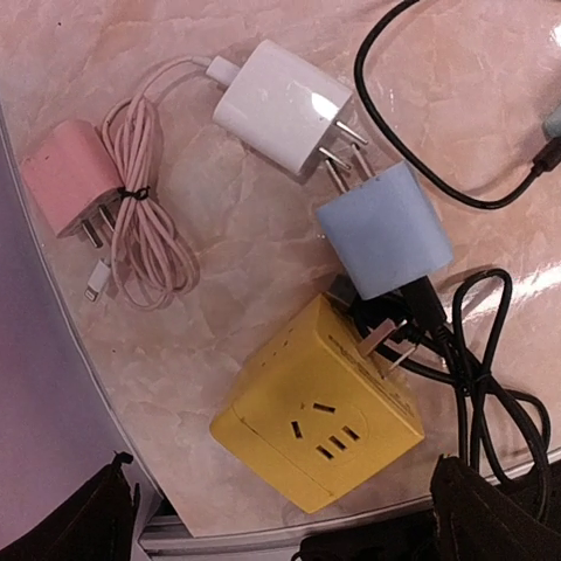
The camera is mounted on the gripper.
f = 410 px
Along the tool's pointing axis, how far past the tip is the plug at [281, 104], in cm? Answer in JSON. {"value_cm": 10.0}
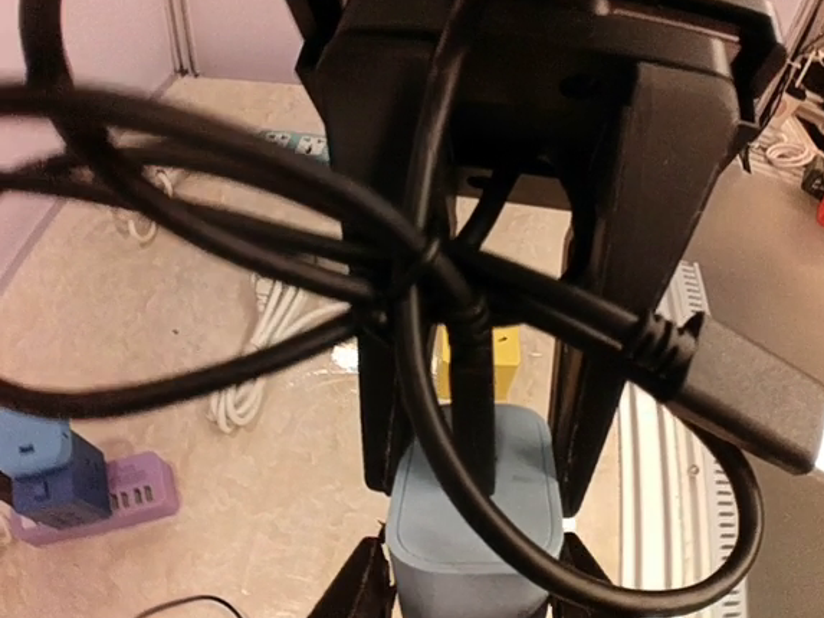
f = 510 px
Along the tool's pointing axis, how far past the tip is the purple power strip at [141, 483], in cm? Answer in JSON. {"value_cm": 17.0}
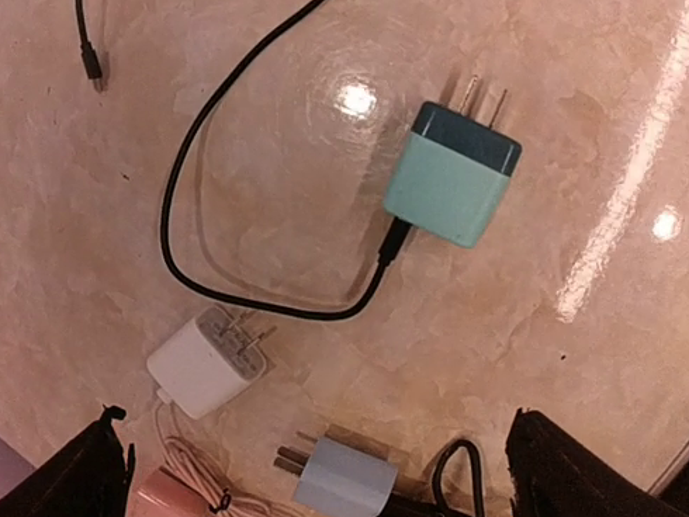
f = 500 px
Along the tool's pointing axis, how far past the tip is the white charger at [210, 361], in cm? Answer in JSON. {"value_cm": 10.1}
